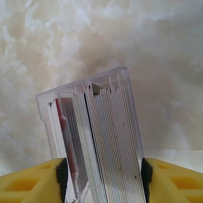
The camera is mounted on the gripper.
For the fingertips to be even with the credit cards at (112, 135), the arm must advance 0.014m.
